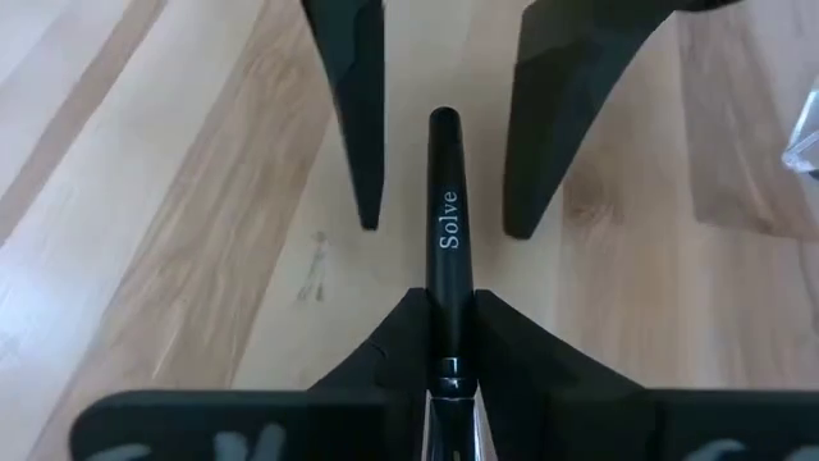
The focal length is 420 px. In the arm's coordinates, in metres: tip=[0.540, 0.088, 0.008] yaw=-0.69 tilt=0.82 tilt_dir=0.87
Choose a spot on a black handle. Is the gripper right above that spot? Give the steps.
Black handle: at (444, 274)
Going straight down, the gripper lands at: (449, 302)
Gap right in the picture ≈ -0.003 m
Gap up in the picture ≈ 0.003 m
Picture right, in the arm's axes = (cos(yaw), sin(yaw)) = (cos(-0.69), sin(-0.69)) = (0.771, -0.637)
Picture up, in the arm's axes = (-sin(yaw), cos(yaw)) = (0.637, 0.771)
Move = gap right × picture right + gap up × picture up = -0.003 × (0.771, -0.637) + 0.003 × (0.637, 0.771) = (0.000, 0.004) m
Goal = tip + move = (0.540, 0.088) + (0.000, 0.004) = (0.540, 0.092) m
Length of the move = √(0.000² + 0.004²) = 0.004 m
Lined up (within 0.02 m)? 0.004 < 0.02, so yes
